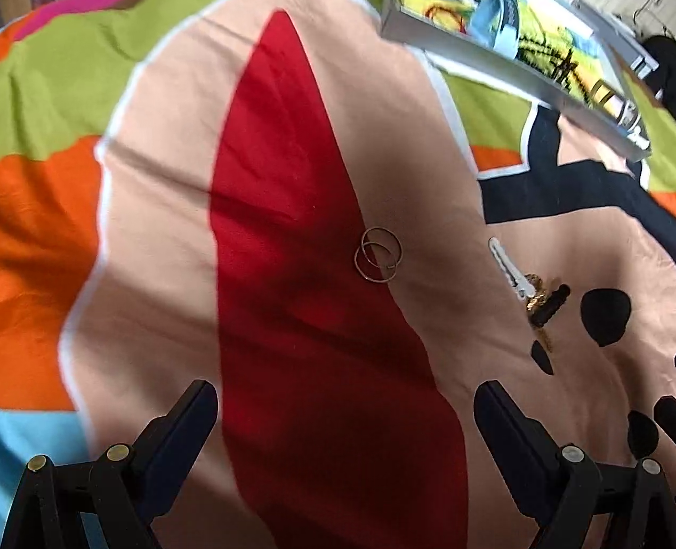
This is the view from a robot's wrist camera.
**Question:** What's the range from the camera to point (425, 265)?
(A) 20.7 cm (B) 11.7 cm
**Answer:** (A) 20.7 cm

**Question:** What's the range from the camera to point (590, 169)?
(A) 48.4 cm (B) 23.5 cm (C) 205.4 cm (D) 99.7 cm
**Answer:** (B) 23.5 cm

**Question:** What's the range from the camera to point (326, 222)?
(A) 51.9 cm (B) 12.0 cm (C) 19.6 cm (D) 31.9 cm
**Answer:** (C) 19.6 cm

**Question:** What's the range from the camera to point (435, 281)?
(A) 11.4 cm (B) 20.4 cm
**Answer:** (B) 20.4 cm

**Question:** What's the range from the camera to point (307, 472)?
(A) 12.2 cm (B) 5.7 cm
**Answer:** (A) 12.2 cm

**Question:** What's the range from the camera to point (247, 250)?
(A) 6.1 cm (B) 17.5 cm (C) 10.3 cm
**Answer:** (B) 17.5 cm

